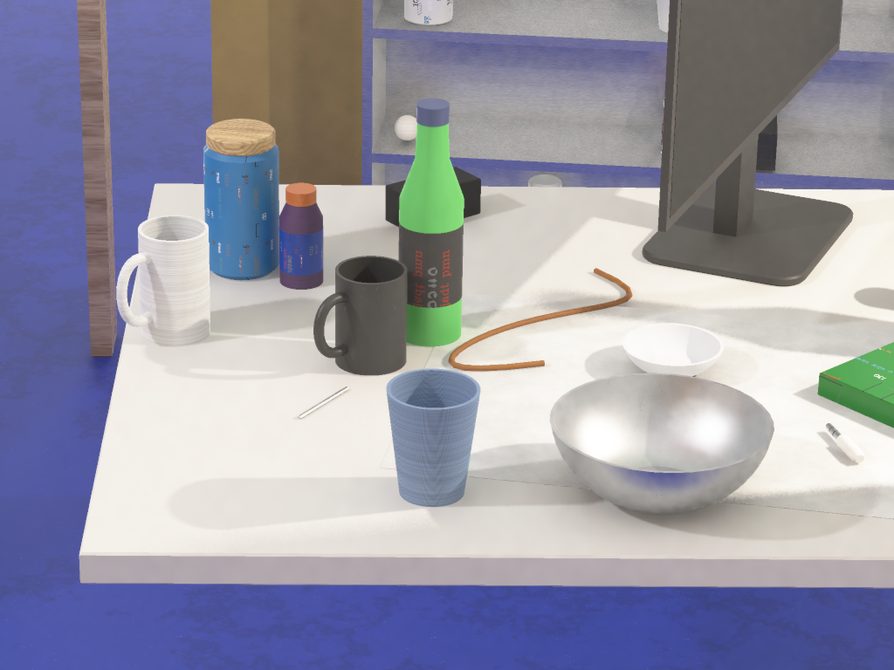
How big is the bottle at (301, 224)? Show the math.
Real size ~ 10.4 cm
Opposite edges: (301, 183), (301, 289)
Size in the image = 289 - 183 = 106 px
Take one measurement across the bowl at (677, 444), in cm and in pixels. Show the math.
Real size ~ 17.6 cm
Opposite edges: (556, 444), (769, 444)
Size in the image = 769 - 556 = 213 px
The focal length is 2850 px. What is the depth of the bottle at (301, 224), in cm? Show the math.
Depth = focal length * real size / size in the image = 2850 * 10.4 / 106 = 279.6 cm
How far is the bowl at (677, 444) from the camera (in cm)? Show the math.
Depth = focal length * real size / size in the image = 2850 * 17.6 / 213 = 235.5 cm
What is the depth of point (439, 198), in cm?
261.3
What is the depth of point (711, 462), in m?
2.438
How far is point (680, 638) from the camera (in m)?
3.516
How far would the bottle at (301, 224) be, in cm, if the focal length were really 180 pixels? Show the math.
Depth = focal length * real size / size in the image = 180 * 10.4 / 106 = 17.7 cm
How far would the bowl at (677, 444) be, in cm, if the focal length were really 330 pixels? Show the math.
Depth = focal length * real size / size in the image = 330 * 17.6 / 213 = 27.3 cm
